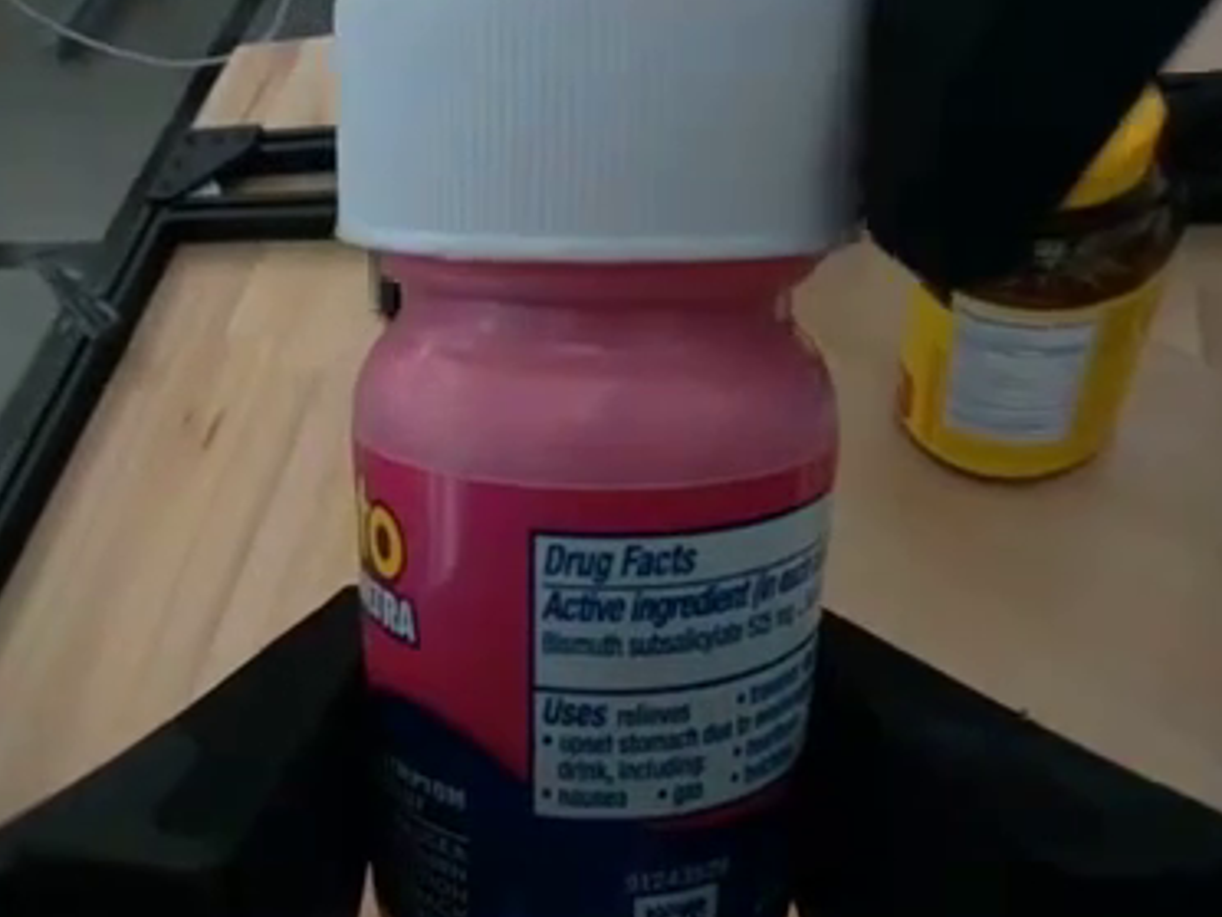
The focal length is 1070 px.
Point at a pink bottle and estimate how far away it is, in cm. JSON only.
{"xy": [599, 90], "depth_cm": 6.1}
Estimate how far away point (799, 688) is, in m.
0.080
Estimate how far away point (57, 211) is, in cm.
223.1
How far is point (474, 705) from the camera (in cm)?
7.4
